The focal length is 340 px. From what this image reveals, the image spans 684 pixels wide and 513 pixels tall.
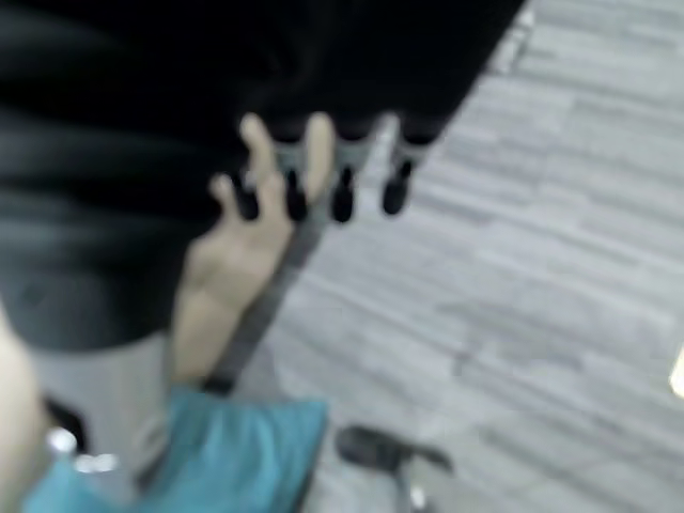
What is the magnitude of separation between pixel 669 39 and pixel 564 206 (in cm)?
54.9

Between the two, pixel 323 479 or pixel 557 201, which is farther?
pixel 557 201

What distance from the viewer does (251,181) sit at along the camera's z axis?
14.7 cm

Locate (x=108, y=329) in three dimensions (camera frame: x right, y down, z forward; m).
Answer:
(-0.057, 0.015, 0.089)

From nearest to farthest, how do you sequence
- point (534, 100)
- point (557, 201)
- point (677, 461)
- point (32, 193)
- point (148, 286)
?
point (32, 193)
point (148, 286)
point (677, 461)
point (557, 201)
point (534, 100)

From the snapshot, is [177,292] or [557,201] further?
[557,201]

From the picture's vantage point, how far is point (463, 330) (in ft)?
1.95

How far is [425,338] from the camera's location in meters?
0.60

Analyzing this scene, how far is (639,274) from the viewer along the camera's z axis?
0.58 metres

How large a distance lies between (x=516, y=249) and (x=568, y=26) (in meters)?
0.63

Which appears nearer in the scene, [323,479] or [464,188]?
[323,479]

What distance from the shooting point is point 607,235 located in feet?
2.01

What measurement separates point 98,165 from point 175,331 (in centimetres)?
50.3

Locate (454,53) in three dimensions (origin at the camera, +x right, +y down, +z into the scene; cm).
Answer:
(2.7, -4.5, 7.0)

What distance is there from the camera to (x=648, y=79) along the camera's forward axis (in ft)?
2.37

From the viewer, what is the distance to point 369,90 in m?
0.08

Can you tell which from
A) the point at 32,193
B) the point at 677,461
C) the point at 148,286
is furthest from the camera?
the point at 677,461

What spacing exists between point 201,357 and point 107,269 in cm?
53.2

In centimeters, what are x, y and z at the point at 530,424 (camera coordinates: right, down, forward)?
(31.9, 23.7, 52.7)

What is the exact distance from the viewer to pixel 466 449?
1.733 feet

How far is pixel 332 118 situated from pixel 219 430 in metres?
0.42

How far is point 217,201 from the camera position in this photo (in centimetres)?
8.0

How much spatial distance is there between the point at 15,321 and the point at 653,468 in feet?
2.42
